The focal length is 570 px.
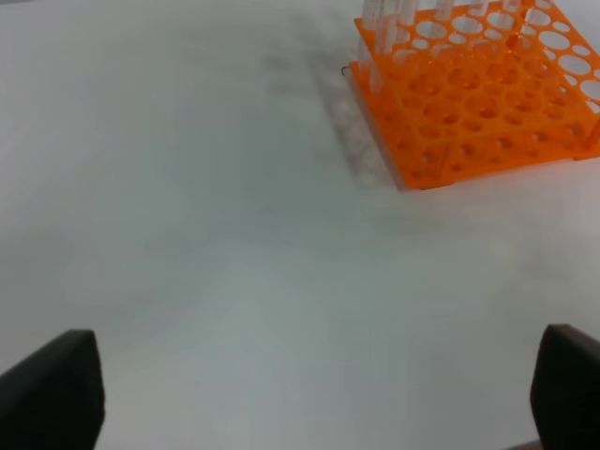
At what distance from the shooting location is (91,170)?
0.48 meters

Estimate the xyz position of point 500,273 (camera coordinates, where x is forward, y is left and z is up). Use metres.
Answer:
(0.438, -0.148, -0.035)

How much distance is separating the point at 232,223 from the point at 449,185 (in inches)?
7.44

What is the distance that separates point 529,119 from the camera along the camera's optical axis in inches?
18.78

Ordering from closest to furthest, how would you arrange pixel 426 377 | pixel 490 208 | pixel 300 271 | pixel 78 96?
pixel 426 377 < pixel 300 271 < pixel 490 208 < pixel 78 96

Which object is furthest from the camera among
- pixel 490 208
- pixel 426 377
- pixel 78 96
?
pixel 78 96

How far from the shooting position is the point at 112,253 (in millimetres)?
429

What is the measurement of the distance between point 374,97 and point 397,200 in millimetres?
112

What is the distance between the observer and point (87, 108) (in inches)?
20.65

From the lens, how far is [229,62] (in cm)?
57.8

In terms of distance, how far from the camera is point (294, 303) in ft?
1.35

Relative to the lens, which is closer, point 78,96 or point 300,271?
point 300,271

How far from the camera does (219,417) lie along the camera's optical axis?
0.36 m

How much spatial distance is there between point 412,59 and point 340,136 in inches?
3.60

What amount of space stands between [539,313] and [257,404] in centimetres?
21.4

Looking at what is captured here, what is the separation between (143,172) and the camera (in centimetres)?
48.1

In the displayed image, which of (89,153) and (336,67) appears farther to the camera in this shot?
(336,67)

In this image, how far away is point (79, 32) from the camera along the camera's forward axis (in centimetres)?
59.4

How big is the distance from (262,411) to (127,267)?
148 millimetres

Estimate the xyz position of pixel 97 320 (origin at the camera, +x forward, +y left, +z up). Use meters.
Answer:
(0.395, 0.144, -0.064)

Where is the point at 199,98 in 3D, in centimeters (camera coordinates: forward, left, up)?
(54.1, 10.2, 12.2)

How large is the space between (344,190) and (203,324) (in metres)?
0.17

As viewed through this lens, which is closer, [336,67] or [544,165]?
[544,165]
